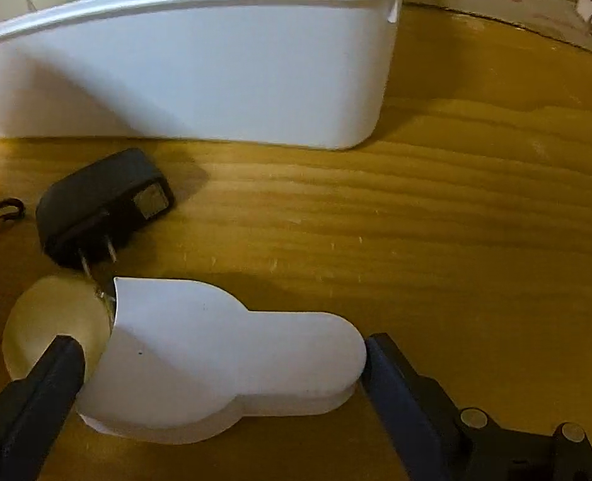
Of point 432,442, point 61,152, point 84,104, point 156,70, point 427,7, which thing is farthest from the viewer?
point 427,7

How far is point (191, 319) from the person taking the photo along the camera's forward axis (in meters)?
0.117

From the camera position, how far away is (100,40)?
11.9cm

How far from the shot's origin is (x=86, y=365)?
113 mm

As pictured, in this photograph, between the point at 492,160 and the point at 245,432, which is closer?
the point at 245,432

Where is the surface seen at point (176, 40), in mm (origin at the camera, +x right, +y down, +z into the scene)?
(-39, -71, 118)

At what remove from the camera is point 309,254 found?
0.498 ft

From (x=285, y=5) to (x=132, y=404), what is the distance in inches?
5.02

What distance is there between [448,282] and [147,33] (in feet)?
0.476

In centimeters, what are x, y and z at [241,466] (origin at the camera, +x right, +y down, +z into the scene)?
(-1.6, 7.7, 11.6)

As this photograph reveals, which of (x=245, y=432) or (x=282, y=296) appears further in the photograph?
(x=282, y=296)

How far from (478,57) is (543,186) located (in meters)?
0.097

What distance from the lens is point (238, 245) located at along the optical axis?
0.509 feet

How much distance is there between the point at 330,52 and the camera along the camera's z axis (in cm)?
11.8

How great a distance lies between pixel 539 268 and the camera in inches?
5.66

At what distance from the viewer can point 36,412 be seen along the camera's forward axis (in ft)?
0.222

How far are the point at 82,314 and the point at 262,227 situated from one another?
7.9cm

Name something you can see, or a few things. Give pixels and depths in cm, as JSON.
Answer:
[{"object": "pale yellow disc", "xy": [54, 323], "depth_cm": 12.3}, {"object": "white bin", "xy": [218, 84], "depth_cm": 13.9}, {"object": "black plug adapter", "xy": [104, 210], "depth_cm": 13.9}]
